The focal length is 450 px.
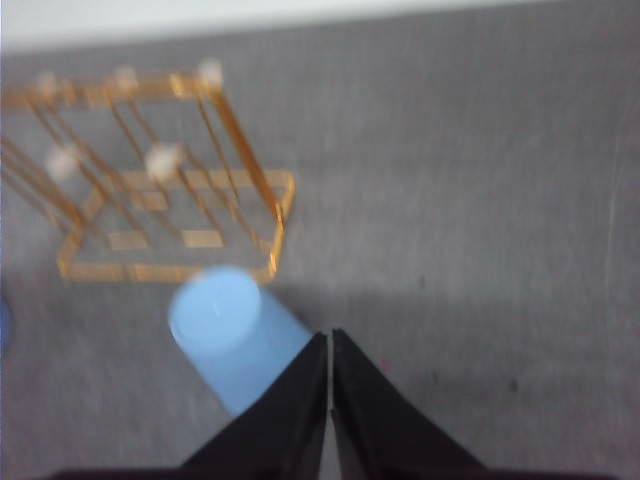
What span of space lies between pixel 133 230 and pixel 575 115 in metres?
0.463

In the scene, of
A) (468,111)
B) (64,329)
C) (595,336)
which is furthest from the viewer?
(468,111)

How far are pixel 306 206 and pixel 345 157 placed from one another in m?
0.073

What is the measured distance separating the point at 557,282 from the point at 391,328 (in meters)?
0.134

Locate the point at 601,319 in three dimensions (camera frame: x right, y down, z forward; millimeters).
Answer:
(199, 59, 332)

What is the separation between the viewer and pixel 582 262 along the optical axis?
1.181 ft

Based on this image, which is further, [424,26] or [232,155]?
[424,26]

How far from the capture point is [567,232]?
37.8 cm

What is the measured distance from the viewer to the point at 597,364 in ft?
1.031

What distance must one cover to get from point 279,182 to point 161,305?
0.168 metres

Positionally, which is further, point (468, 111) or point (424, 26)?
point (424, 26)

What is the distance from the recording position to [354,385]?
0.091m

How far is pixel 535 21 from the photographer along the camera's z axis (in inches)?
21.75

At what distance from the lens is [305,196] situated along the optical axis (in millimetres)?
457

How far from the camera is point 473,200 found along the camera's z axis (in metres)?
0.415

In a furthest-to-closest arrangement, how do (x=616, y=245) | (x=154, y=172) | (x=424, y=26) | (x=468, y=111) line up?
1. (x=424, y=26)
2. (x=468, y=111)
3. (x=616, y=245)
4. (x=154, y=172)

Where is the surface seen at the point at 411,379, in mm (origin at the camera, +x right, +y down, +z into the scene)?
(61, 103, 332)

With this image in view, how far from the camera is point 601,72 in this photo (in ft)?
1.569

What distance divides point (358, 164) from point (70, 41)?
61.4cm

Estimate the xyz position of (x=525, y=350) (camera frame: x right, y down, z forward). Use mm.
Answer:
(142, 81, 329)

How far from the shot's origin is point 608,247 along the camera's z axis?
1.192 ft

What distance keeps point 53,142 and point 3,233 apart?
0.150 metres

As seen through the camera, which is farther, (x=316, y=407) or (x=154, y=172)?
(x=154, y=172)
